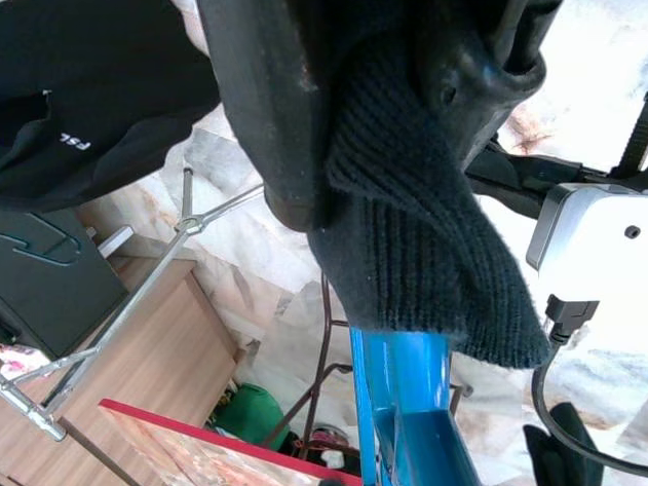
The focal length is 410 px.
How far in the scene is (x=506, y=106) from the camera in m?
0.07

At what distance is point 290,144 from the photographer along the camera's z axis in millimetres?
71

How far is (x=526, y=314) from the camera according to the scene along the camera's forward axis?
69mm

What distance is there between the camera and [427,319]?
65 millimetres

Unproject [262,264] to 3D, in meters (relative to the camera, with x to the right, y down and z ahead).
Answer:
(-0.211, 0.074, 1.413)

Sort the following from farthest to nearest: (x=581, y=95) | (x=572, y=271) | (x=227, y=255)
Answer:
1. (x=227, y=255)
2. (x=581, y=95)
3. (x=572, y=271)

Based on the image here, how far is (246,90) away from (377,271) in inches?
1.56

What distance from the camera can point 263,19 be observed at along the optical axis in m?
0.07

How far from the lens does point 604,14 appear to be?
72.2 cm

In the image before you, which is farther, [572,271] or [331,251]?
[572,271]

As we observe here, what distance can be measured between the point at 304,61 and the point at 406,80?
0.055 feet

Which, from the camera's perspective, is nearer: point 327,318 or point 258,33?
point 258,33

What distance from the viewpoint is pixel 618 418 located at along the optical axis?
47.37 inches

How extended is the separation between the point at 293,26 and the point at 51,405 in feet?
2.97

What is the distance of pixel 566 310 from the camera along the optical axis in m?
0.19

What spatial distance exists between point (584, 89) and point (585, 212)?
31.96 inches

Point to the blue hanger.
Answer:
(406, 417)

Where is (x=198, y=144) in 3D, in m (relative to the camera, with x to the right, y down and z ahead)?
(-0.362, -0.285, 1.194)
